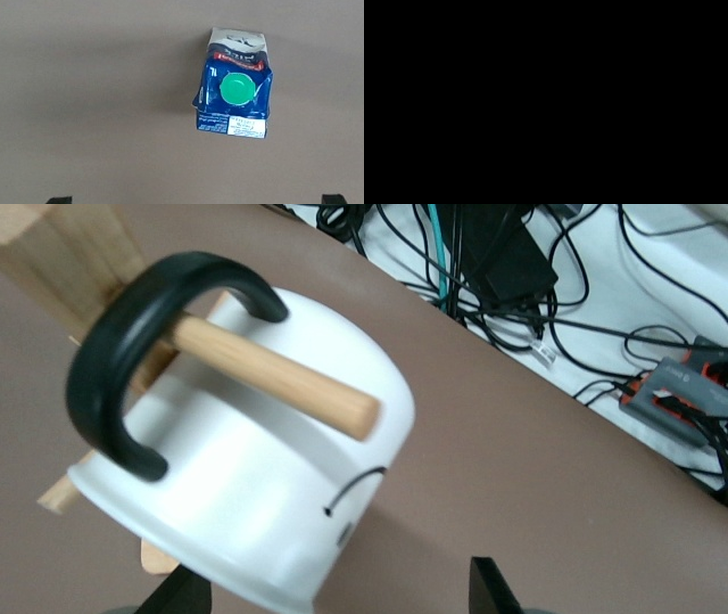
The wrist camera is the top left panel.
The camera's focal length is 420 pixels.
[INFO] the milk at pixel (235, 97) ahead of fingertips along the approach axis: 25.0cm
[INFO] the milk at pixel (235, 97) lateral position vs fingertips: 2.3cm right
